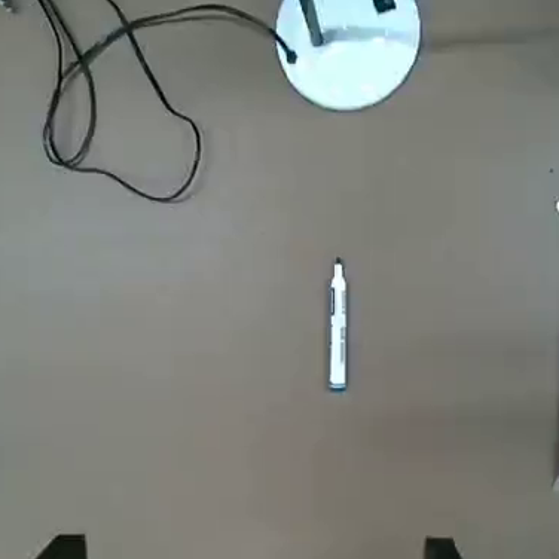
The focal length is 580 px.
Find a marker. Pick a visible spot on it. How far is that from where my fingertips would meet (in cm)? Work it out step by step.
Where the fingertips would meet: pixel (259, 546), depth ≈ 15.6 cm
Marker: pixel (336, 326), depth ≈ 59.3 cm
Forward = object depth − fingertip depth = 59.3 − 15.6 = 43.7 cm
Right of the fingertips ≈ 5.7 cm
Down from the fingertips ≈ -8.4 cm
Straight-line distance = √(forward² + right² + down²) = √(43.7² + 5.7² + (-8.4)²) = 44.9 cm
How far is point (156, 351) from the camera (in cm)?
61.2
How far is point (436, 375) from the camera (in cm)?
59.9
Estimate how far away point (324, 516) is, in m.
0.623
